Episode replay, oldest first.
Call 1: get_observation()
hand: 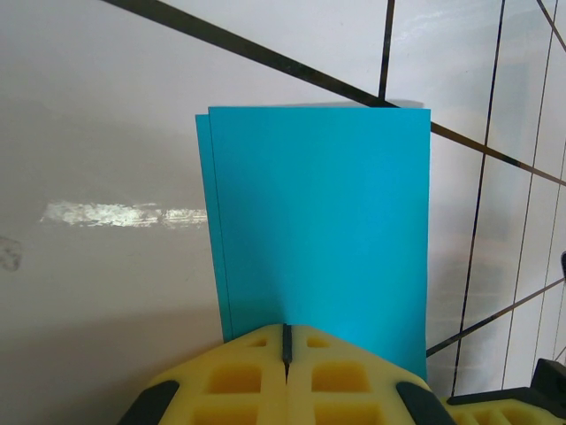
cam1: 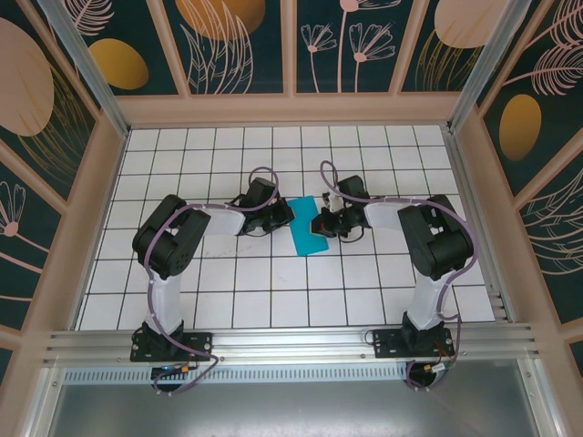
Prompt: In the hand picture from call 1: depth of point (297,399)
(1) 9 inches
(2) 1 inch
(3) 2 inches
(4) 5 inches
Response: 3

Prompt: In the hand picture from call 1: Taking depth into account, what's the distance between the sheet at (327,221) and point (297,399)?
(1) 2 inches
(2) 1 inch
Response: 1

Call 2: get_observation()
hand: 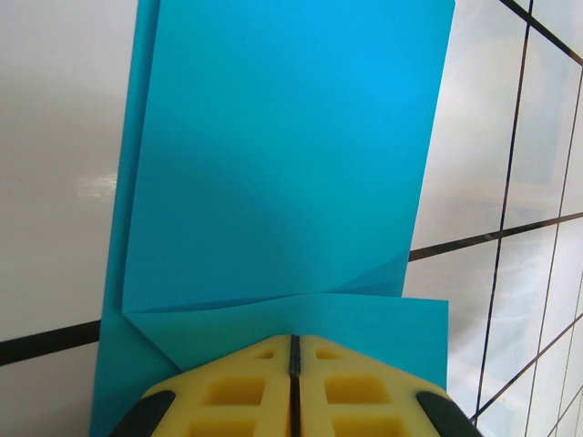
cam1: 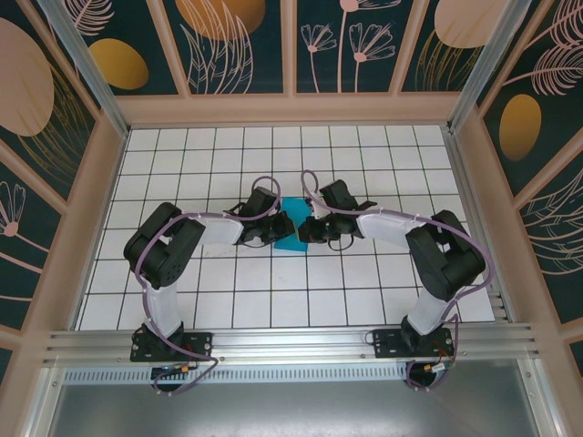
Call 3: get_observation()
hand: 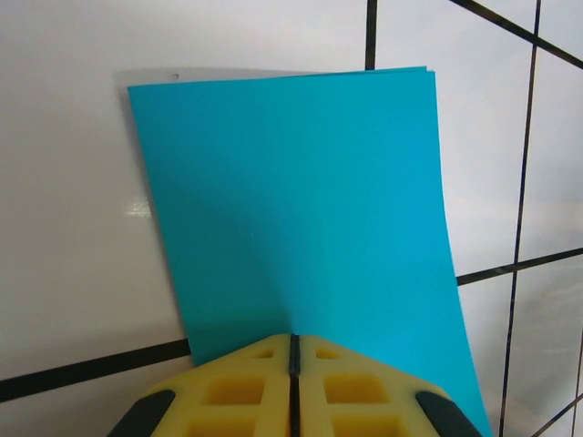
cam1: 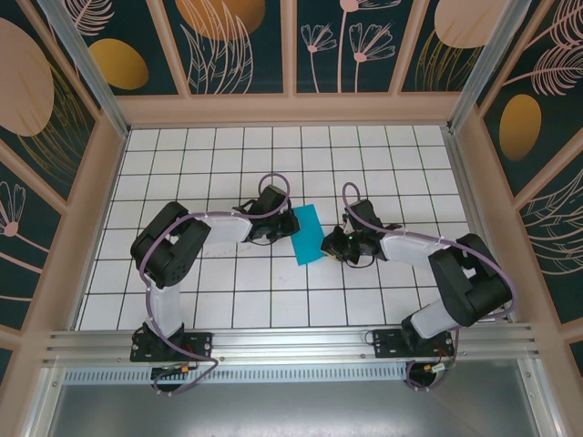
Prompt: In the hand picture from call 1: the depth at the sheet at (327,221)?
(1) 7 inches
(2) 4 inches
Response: 2

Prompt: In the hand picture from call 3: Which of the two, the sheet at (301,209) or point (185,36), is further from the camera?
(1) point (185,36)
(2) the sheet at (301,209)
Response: 2

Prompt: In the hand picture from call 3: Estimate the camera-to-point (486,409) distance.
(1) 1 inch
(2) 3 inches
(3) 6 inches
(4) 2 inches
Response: 3

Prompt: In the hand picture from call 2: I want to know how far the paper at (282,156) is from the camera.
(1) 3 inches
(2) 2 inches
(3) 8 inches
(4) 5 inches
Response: 1

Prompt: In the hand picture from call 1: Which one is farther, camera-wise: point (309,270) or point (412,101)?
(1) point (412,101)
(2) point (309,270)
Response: 1

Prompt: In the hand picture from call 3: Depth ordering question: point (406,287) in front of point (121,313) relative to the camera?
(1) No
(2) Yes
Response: 1

